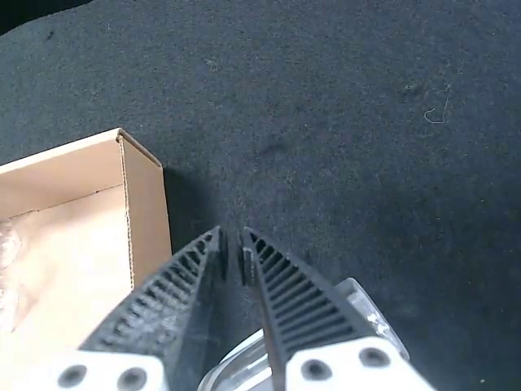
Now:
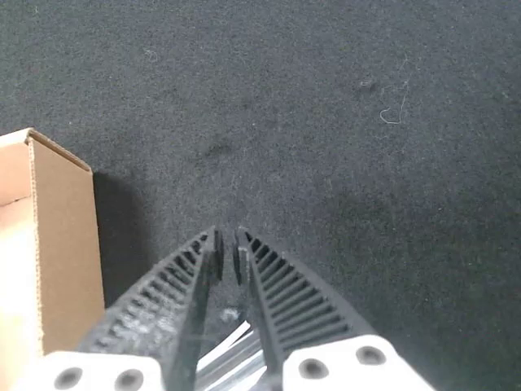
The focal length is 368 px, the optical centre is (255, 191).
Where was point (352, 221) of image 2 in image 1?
[399, 212]
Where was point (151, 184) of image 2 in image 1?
[213, 179]
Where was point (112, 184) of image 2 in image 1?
[179, 178]
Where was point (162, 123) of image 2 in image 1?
[222, 125]
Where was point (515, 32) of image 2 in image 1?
out of view
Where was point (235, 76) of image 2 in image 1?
[288, 83]
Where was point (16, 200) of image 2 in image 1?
[97, 192]
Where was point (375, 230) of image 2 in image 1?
[421, 220]
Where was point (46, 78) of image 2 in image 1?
[119, 87]
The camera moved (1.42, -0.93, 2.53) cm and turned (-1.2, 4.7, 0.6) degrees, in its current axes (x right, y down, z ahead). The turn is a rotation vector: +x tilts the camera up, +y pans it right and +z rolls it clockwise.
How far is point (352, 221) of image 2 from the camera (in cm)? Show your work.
In image 1: (399, 212)
Lens distortion: small
Without the rotation = (399, 212) rotated by (1.2, -4.7, -0.6) degrees = (365, 202)
Parallax in y = 202 - 221 = -19 px
Pixels from centre = 202 - 191 = 11 px
Depth = (focal length · move down - pixels from centre · move ahead) / parallax = (368 · (-0.93) - 11 · 2.53) / (-19) = (-342.24 - 27.83) / (-19) = -370.07 / (-19) = 19.5 cm
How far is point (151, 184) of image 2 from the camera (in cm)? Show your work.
In image 1: (213, 179)
Lens distortion: small
Without the rotation = (213, 179) rotated by (1.2, -4.7, -0.6) degrees = (182, 172)
Parallax in x = 182 - 151 = 31 px
Pixels from centre = 182 - 255 = -73 px
Depth = (focal length · move right - pixels from centre · move ahead) / parallax = (368 · 1.42 - (-73) · 2.53) / 31 = (522.56 - (-184.69)) / 31 = 707.25 / 31 = 22.8 cm
